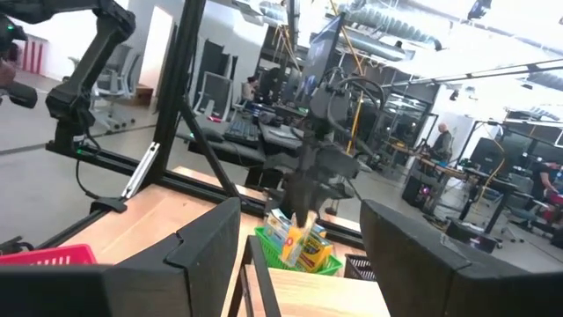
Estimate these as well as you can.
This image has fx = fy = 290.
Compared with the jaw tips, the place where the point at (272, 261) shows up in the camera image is lower.
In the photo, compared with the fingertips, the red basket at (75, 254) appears lower.
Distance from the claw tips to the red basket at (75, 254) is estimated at 38 centimetres.
